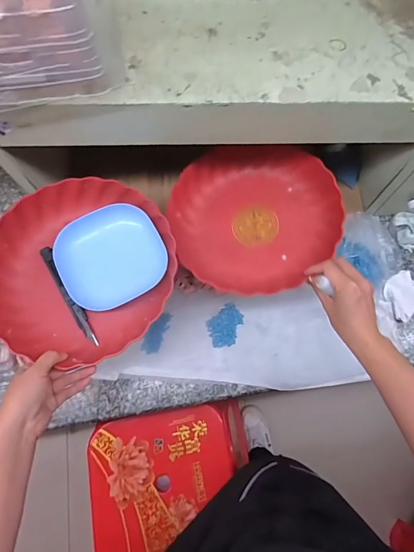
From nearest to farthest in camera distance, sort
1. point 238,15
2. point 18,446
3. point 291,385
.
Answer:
point 18,446, point 238,15, point 291,385

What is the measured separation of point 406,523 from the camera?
3.831 feet

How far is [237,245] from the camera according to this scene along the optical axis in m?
0.533

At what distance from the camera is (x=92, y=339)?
47.2cm

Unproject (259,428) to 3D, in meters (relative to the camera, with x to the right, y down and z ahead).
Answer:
(0.182, 0.515, 1.204)

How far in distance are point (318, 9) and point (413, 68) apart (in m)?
0.139

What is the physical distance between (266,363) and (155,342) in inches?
7.27

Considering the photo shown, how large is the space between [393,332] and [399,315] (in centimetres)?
3.0

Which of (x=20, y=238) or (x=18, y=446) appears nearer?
(x=18, y=446)

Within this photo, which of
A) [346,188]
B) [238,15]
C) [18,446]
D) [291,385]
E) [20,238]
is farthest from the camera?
[346,188]

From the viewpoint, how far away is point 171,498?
2.437 ft

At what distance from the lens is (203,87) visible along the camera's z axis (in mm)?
375

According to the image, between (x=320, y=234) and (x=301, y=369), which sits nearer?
(x=320, y=234)

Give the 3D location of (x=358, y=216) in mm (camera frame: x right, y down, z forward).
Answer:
(251, -98, 558)

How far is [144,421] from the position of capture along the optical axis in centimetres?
78.4

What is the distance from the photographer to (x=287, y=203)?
1.794 feet

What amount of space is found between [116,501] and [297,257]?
0.627 m

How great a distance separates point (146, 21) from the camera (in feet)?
1.344

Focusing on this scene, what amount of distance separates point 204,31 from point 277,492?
0.631 m

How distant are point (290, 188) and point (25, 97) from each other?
36.8cm

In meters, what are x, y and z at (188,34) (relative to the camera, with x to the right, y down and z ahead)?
(-0.021, -0.283, 0.398)

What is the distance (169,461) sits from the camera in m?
0.763

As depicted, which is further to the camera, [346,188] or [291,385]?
[346,188]
